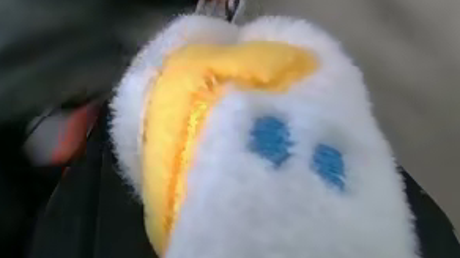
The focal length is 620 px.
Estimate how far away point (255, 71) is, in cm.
6.9
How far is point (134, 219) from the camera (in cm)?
6.8
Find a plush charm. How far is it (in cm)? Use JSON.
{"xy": [267, 214], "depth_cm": 5.8}
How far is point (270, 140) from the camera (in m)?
0.062
